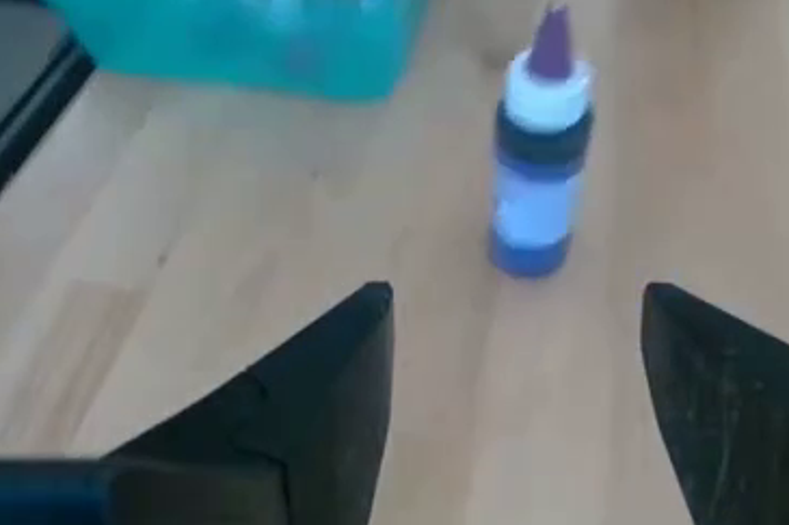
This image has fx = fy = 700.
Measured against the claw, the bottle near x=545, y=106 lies right.
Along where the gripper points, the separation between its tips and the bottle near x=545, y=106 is 137 mm.
